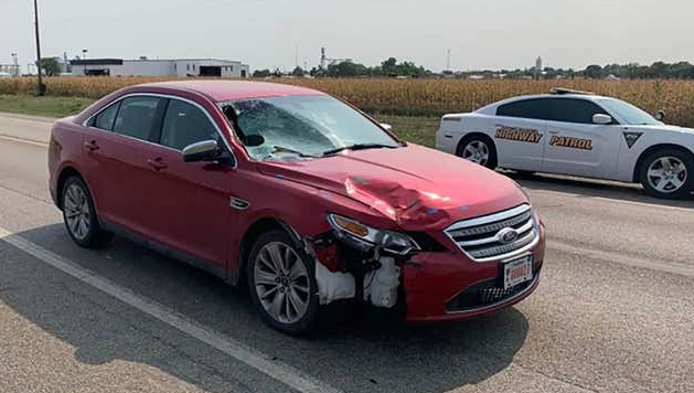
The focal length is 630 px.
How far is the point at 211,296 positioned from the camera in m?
4.74

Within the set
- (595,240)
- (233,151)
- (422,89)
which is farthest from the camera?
(422,89)

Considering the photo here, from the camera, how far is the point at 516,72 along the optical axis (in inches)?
1424

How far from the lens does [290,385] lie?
338 cm

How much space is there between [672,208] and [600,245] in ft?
9.20

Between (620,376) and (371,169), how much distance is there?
1.93 metres

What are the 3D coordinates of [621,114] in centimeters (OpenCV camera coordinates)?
(423, -126, 972)

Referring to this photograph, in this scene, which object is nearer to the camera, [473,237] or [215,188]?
[473,237]

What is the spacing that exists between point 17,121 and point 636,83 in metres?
21.7

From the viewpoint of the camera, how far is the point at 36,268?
536cm

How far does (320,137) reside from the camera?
4.75 metres

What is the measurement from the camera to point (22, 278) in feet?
16.8

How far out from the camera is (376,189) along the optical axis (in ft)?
12.7

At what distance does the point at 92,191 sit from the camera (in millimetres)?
5746

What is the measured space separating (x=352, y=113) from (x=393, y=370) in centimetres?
254

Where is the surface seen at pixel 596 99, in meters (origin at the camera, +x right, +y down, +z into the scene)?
(3.90, -1.51, 9.88)

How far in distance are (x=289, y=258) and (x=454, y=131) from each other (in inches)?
310

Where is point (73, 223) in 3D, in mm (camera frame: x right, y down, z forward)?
(-2630, 260, 6083)

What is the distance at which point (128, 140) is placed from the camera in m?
5.33

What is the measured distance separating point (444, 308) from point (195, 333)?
5.24 ft

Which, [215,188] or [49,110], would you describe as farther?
[49,110]

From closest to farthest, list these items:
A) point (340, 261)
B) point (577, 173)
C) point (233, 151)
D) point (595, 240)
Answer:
1. point (340, 261)
2. point (233, 151)
3. point (595, 240)
4. point (577, 173)

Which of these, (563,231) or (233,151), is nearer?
(233,151)
